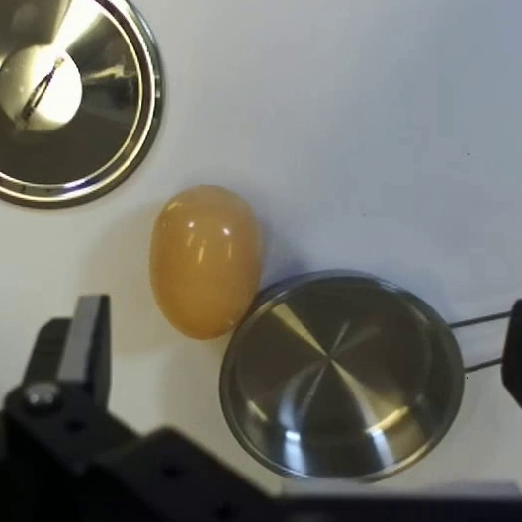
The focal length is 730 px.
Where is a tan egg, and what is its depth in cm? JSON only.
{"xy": [205, 261], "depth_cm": 27.0}
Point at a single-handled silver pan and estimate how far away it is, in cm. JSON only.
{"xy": [341, 379], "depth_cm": 30.0}
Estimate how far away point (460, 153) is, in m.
0.287
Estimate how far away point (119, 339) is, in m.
0.328
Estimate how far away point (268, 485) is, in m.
0.339
